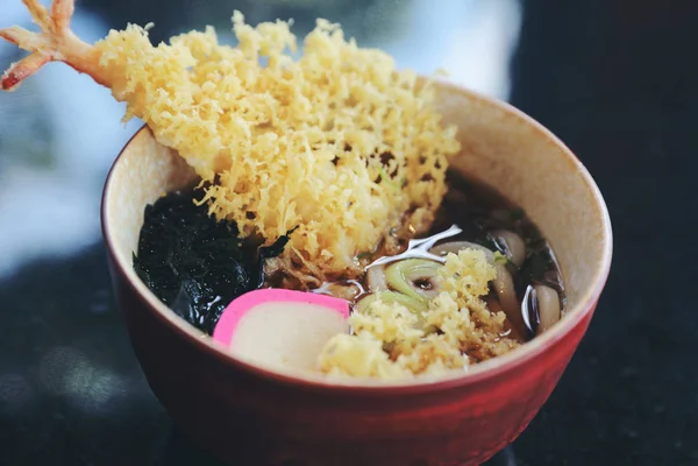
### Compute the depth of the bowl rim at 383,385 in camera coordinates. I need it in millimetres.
322 millimetres

